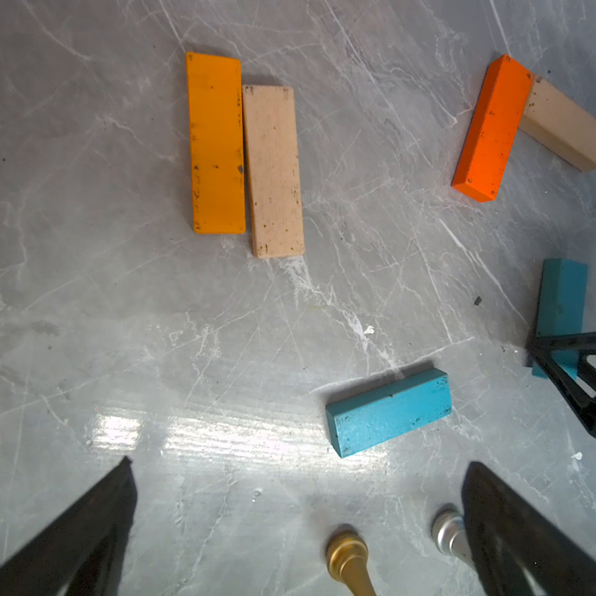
1. sideways offset the orange block seen at x=506, y=88 vs gripper
Give it in centimetres. No need to be exact.
14 cm right
2. hmm, the tan plank seen at x=277, y=239... left of my hand or right?
left
3. Looking at this frame, should the TCP go left to align with the orange-yellow block seen at x=214, y=81?
yes
